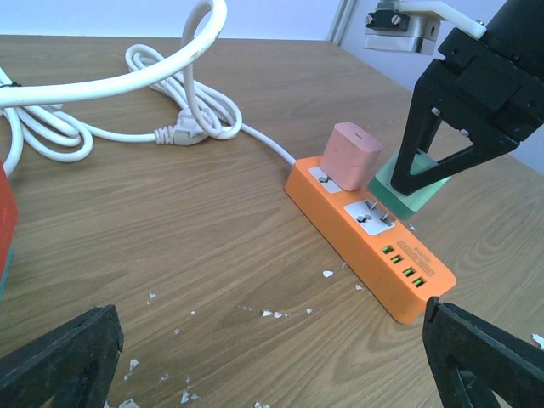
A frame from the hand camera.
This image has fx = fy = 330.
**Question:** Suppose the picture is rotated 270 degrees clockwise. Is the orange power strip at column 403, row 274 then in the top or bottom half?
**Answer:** Top.

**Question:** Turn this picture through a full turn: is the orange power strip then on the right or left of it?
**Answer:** Right.

